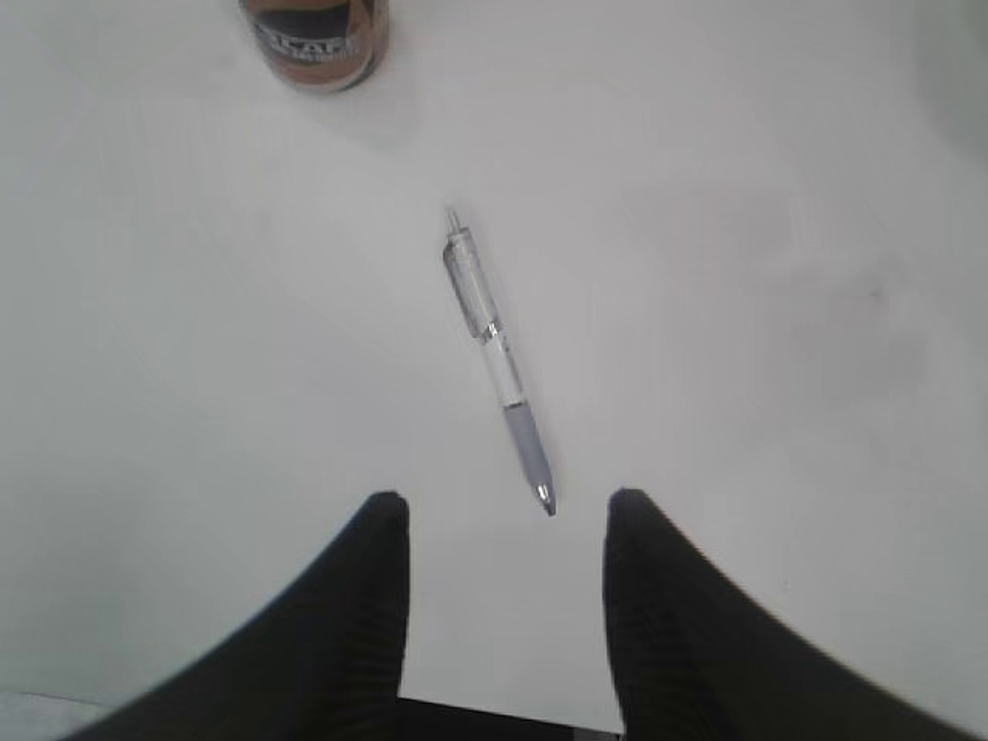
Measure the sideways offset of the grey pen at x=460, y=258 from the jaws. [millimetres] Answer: 20 millimetres to the left.
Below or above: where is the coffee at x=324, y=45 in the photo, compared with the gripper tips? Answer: Above.
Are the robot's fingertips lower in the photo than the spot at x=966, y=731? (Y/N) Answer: N.
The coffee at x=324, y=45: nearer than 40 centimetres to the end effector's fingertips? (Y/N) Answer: Y.
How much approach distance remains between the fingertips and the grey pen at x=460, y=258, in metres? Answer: 0.237 metres.
